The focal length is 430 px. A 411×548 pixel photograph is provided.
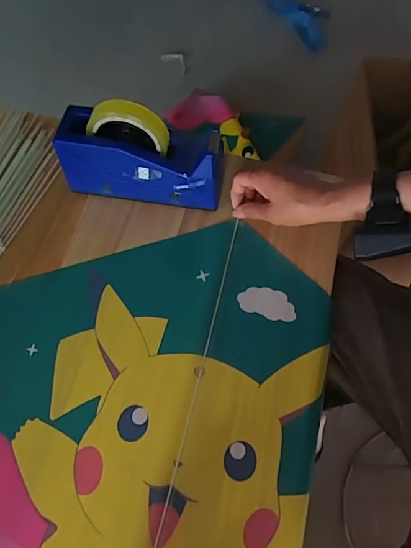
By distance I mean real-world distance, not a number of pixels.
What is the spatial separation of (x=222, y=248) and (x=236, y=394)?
181 millimetres

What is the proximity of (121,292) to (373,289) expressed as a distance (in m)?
0.318

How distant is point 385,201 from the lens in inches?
17.26

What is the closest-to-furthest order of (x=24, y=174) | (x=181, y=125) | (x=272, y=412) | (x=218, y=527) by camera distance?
(x=218, y=527) < (x=272, y=412) < (x=24, y=174) < (x=181, y=125)

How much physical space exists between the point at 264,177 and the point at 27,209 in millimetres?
316

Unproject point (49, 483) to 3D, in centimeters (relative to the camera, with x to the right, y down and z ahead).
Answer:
(-16.0, 21.5, 43.6)

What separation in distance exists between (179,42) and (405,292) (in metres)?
1.108

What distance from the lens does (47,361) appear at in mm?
496

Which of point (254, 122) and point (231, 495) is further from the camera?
point (254, 122)

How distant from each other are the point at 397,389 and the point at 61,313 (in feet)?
1.325

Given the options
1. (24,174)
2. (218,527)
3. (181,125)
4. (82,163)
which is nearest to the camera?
(218,527)

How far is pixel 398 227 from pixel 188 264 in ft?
0.800

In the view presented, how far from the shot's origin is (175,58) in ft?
4.648

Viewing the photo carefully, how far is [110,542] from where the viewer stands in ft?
1.354

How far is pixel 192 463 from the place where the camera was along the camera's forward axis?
445mm

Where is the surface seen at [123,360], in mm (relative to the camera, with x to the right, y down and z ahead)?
(-95, 99, 489)

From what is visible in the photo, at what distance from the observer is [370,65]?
862 millimetres

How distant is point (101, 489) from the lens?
0.433 metres

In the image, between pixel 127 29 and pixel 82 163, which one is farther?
pixel 127 29

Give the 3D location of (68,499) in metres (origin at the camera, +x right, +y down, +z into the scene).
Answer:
(-0.138, 0.228, 0.430)

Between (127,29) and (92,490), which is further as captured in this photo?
(127,29)

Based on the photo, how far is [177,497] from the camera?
1.409 ft

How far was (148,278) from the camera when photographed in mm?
528
